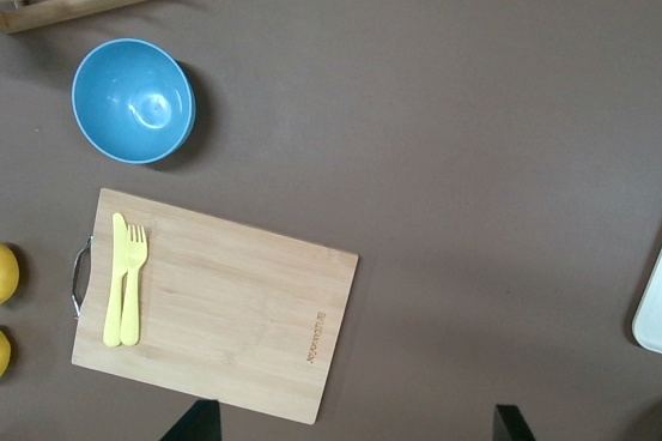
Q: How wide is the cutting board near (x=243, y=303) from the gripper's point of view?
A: 322 millimeters
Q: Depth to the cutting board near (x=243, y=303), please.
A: 593 millimeters
